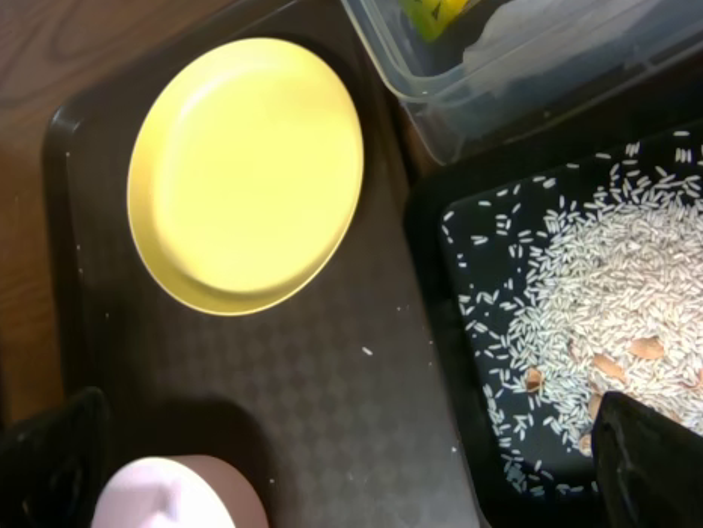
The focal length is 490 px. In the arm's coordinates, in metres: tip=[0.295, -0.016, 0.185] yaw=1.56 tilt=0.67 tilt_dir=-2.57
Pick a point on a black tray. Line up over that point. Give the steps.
Black tray: pixel (472, 180)
Spot straight below the gripper: (483, 355)
Error right in the picture ~ -0.003 m
Error up in the picture ~ 0.097 m
Picture right, in the arm's axes = (cos(yaw), sin(yaw)) = (cos(1.56), sin(1.56)) = (0.011, 1.000)
Picture up, in the arm's axes = (-sin(yaw), cos(yaw)) = (-1.000, 0.011)
Move = error right * picture right + error up * picture up = -0.003 * (0.011, 1.000) + 0.097 * (-1.000, 0.011) = (-0.097, -0.002) m
Target = tip + move = (0.295, -0.016) + (-0.097, -0.002) = (0.198, -0.018) m
Distance to move = sqrt((-0.097)**2 + (-0.002)**2) = 0.097 m
Lined up to begin with (within 0.02 m)? 0.097 >= 0.02, so no
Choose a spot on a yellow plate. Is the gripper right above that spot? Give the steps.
Yellow plate: pixel (248, 165)
Spot straight below the gripper: (483, 355)
Error right in the picture ~ -0.153 m
Error up in the picture ~ 0.122 m
Picture right, in the arm's axes = (cos(yaw), sin(yaw)) = (cos(1.56), sin(1.56)) = (0.011, 1.000)
Picture up, in the arm's axes = (-sin(yaw), cos(yaw)) = (-1.000, 0.011)
Move = error right * picture right + error up * picture up = -0.153 * (0.011, 1.000) + 0.122 * (-1.000, 0.011) = (-0.124, -0.152) m
Target = tip + move = (0.295, -0.016) + (-0.124, -0.152) = (0.171, -0.168) m
Distance to move = sqrt((-0.124)**2 + (-0.152)**2) = 0.196 m
Lined up (within 0.02 m)? 0.196 >= 0.02, so no
